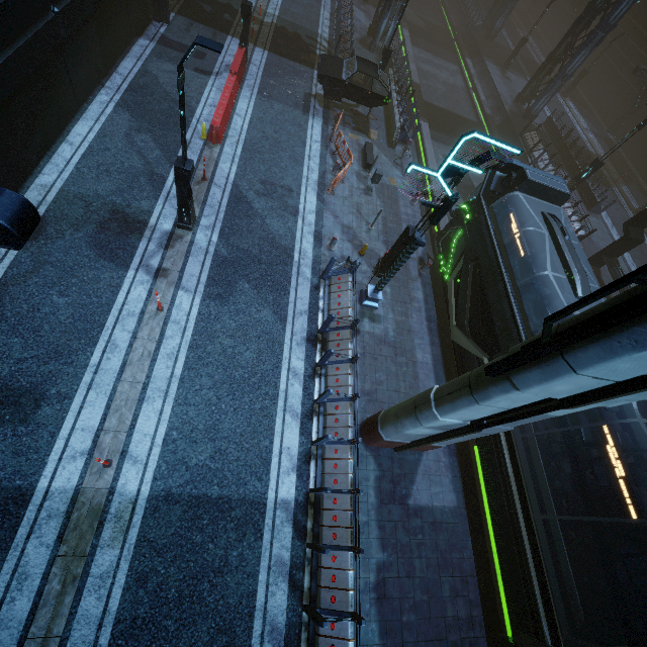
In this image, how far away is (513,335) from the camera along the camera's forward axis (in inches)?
377

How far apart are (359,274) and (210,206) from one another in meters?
6.20

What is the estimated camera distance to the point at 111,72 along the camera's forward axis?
45.2 feet

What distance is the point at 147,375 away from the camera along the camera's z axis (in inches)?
345

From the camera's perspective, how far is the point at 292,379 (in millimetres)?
9992

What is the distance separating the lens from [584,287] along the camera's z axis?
9.16 metres

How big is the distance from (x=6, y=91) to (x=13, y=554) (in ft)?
36.6

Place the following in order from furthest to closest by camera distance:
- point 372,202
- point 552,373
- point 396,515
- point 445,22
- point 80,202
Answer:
1. point 445,22
2. point 372,202
3. point 80,202
4. point 396,515
5. point 552,373

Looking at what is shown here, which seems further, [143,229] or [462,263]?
[462,263]

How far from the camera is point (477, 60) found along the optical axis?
31453 mm

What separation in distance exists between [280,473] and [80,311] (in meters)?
7.08

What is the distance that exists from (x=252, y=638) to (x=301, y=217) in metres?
12.9

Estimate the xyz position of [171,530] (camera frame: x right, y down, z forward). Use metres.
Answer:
(-3.48, 4.73, 7.40)

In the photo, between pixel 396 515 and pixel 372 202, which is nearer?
pixel 396 515

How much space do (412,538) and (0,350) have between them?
462 inches

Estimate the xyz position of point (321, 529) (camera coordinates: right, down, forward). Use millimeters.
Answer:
(-38, 5147, 8094)

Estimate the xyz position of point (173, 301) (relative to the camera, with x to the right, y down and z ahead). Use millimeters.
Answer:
(-4622, -669, 9961)

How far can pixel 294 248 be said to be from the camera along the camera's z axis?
12469mm

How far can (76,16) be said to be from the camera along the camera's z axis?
421 inches

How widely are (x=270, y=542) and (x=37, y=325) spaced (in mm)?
8162

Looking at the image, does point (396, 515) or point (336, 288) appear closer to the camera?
point (396, 515)

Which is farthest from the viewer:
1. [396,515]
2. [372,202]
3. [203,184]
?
[372,202]

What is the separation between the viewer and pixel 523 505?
27.1 feet
